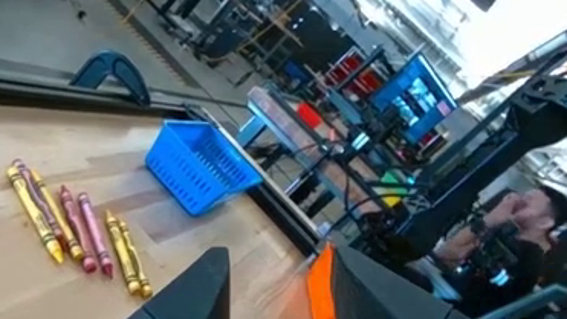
Operator: Camera-to-pixel column 445, row 22 range?
Robot: 437 cm.
Operator: Find the depth of pixel column 181, row 40.
Robot: Roughly 473 cm.
Operator: Work out how far pixel column 336, row 151 is from the camera's viewpoint.
Robot: It's roughly 184 cm from the lens.
Operator: When you look at this picture and think about how far things are from the camera, which would you say is nearer, pixel column 6, row 142 or pixel column 260, row 188?
Robot: That would be pixel column 6, row 142.
